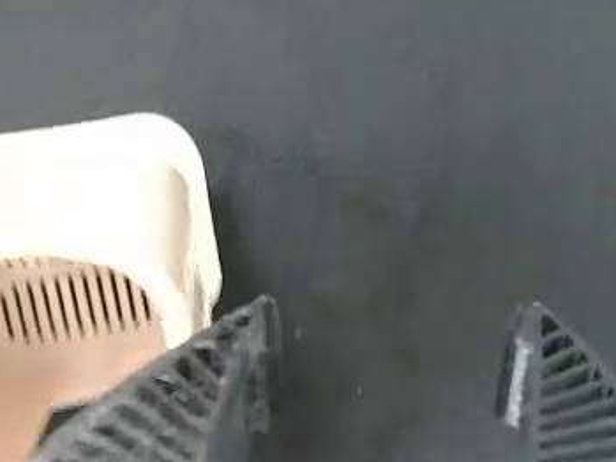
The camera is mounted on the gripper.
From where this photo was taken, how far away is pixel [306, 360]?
I'd estimate 275 mm.
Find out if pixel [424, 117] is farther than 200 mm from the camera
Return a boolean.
True
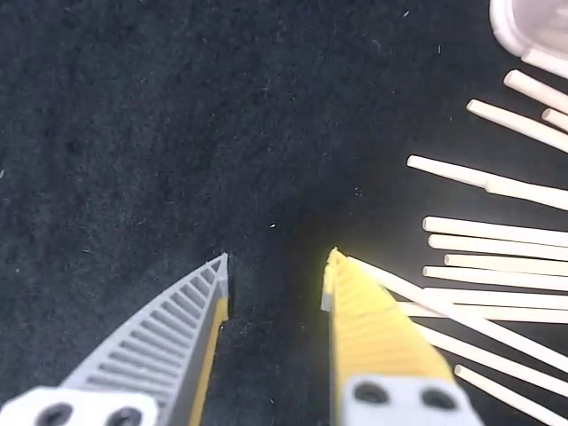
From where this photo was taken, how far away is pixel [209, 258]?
I'd estimate 153 mm.
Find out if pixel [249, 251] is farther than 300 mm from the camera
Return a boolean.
False
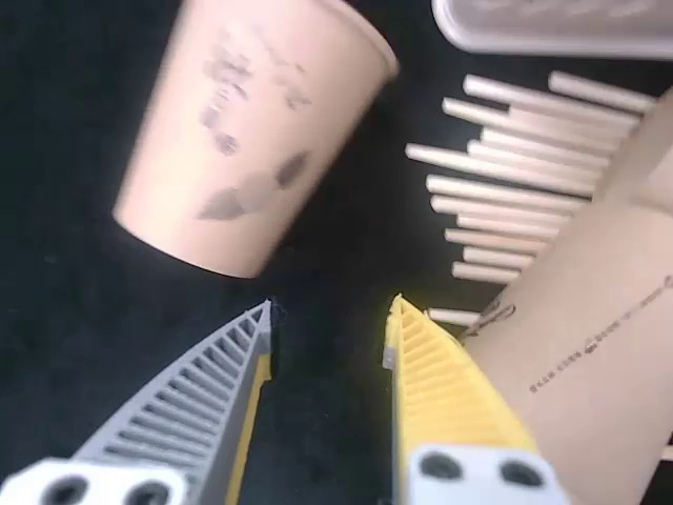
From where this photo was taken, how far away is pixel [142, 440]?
I'd estimate 82 mm.
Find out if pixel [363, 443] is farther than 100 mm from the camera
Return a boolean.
True
